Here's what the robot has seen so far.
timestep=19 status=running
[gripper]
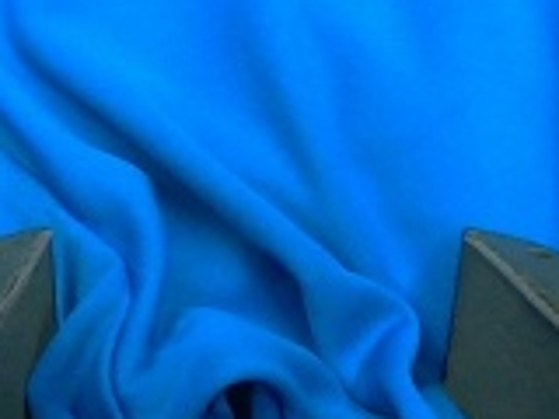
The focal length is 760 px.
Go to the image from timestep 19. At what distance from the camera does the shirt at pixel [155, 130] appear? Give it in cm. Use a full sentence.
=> As far as I can tell, the shirt at pixel [155, 130] is 10.3 cm from the camera.
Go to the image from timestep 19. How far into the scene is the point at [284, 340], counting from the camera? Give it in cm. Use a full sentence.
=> The range from the camera to the point at [284, 340] is 9.2 cm.
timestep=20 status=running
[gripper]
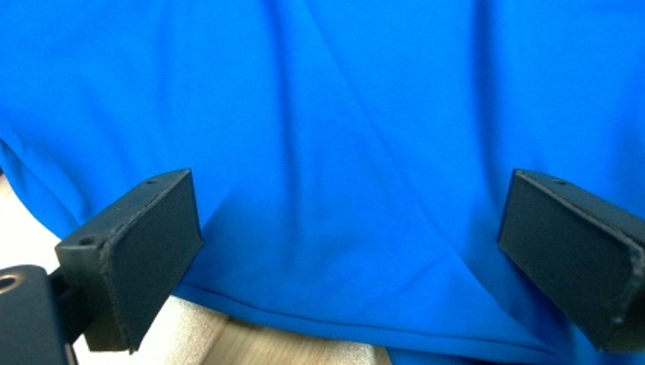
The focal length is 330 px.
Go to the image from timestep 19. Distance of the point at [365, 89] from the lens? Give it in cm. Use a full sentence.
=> The point at [365, 89] sits 10.9 cm from the camera.
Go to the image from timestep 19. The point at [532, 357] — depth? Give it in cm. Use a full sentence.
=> In camera coordinates, the point at [532, 357] has a depth of 7.9 cm.
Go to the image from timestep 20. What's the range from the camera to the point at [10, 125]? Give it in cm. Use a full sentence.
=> The point at [10, 125] is at a depth of 14.8 cm.
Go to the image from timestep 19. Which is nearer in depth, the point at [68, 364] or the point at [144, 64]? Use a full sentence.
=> Weighing the point at [68, 364] against the point at [144, 64] for camera distance, the nearer is the point at [68, 364].
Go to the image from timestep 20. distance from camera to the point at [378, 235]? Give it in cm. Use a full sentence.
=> In camera coordinates, the point at [378, 235] has a depth of 12.6 cm.
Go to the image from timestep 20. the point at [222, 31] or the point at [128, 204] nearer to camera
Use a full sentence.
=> Between the point at [222, 31] and the point at [128, 204], the one more in the foreground is the point at [128, 204].
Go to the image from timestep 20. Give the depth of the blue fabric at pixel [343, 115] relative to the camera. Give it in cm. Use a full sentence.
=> The distance from the camera to the blue fabric at pixel [343, 115] is 14.4 cm.
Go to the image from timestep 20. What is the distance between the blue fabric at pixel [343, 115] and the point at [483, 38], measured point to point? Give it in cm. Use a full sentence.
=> As the crow flies, the blue fabric at pixel [343, 115] to the point at [483, 38] is 7.3 cm.
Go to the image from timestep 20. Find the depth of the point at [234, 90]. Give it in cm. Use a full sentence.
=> From where the picture was taken, the point at [234, 90] is about 15.4 cm away.
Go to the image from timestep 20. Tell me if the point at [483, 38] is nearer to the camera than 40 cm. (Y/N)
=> Y
